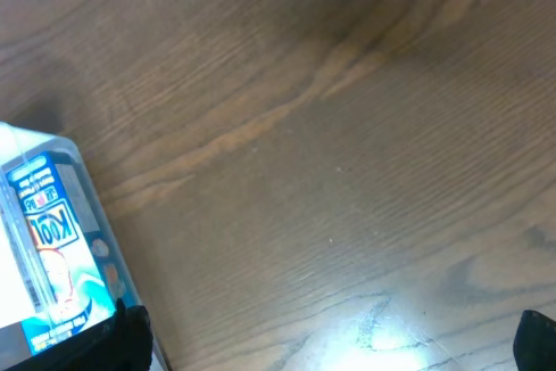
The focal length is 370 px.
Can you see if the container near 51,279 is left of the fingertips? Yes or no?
yes

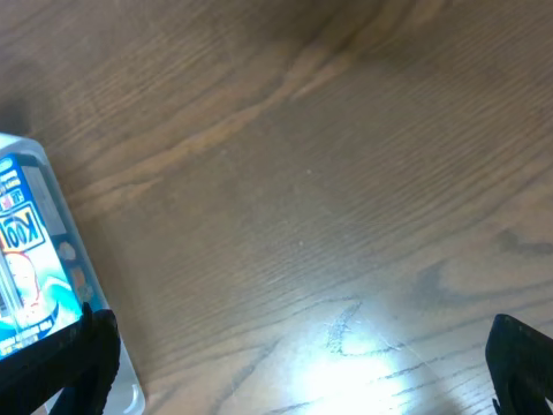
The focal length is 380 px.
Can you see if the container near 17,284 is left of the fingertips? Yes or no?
yes

